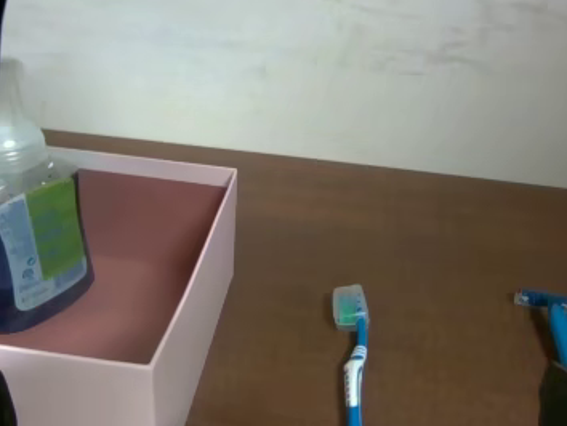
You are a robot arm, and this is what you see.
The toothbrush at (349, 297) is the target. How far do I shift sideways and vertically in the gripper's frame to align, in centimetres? right: 6.2 centimetres, then down: 14.2 centimetres
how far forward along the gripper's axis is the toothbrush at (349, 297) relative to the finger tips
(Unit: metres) 0.243 metres
